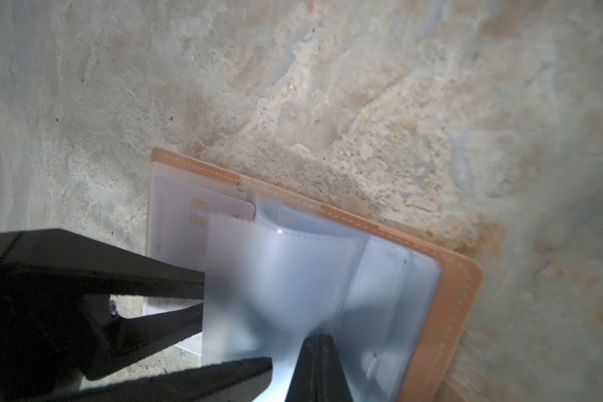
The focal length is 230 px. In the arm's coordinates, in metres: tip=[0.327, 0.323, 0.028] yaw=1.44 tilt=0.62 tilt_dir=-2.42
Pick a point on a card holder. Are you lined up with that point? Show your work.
Card holder: pixel (451, 316)
Going straight down, the gripper lands at: (326, 337)
Gap right in the image ≈ 0.047 m
Gap up in the image ≈ 0.020 m
Image right, in the arm's axes = (cos(yaw), sin(yaw)) = (cos(1.44), sin(1.44)) = (0.130, 0.991)
Image up, in the arm's axes = (-sin(yaw), cos(yaw)) = (-0.991, 0.130)
Move = gap right · image right + gap up · image up = 0.047 · (0.130, 0.991) + 0.020 · (-0.991, 0.130) = (-0.014, 0.049) m
Target = tip + move = (0.327, 0.323) + (-0.014, 0.049) = (0.313, 0.372) m
Length of the move = √((-0.014)² + 0.049²) = 0.051 m
Lined up (within 0.02 m)? 0.051 ≥ 0.02, so no
